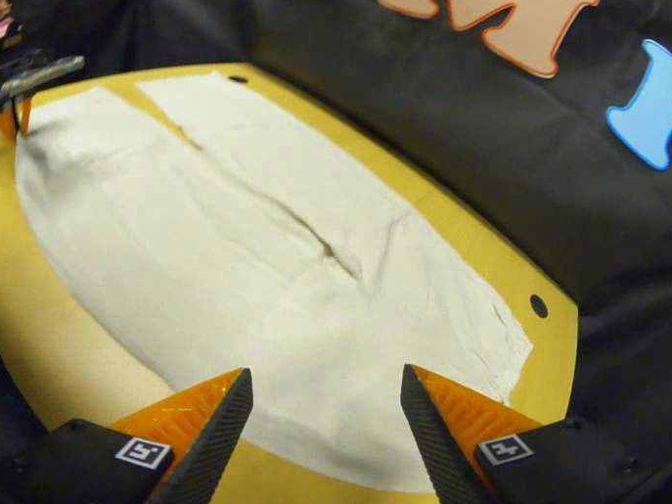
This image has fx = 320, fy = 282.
1. Find the depth of point (183,266). [millimetres] A rough figure will do.
About 267 mm.
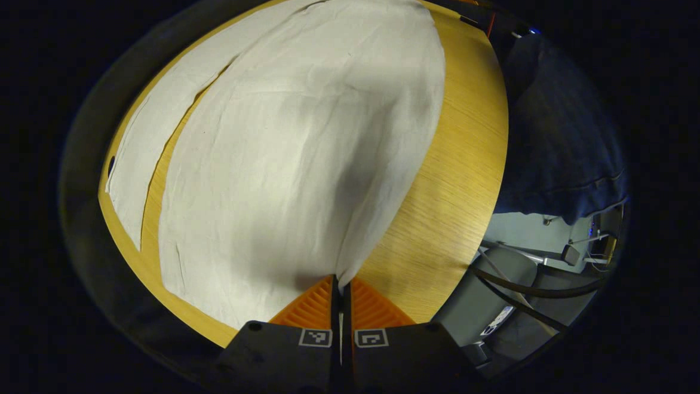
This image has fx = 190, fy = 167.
2. Find the depth of point (260,121). [millimetres] A rough figure will do.
About 142 mm.
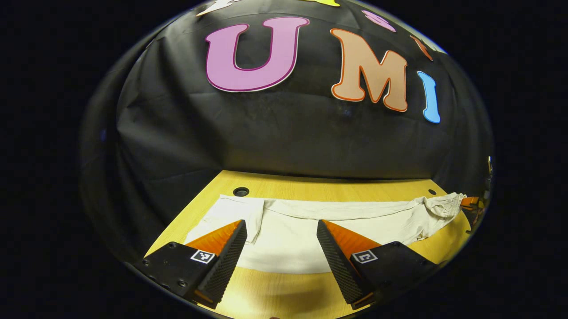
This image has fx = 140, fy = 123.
3. Find the depth of point (337,198). [millimetres] A rough figure will do.
About 416 mm.
